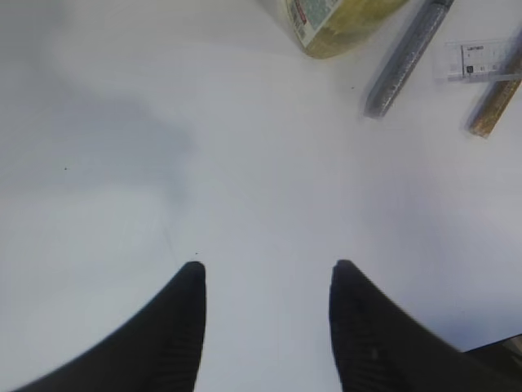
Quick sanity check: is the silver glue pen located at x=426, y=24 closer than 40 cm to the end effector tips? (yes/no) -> Yes
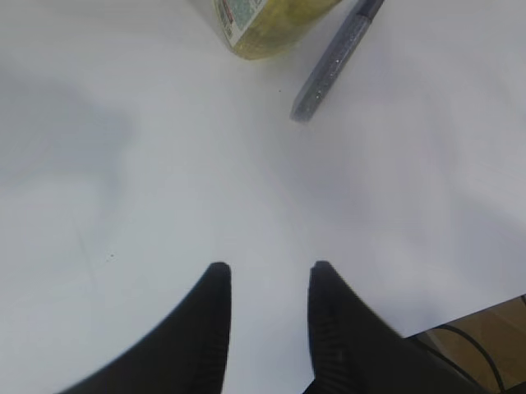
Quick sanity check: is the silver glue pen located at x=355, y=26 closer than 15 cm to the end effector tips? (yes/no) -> No
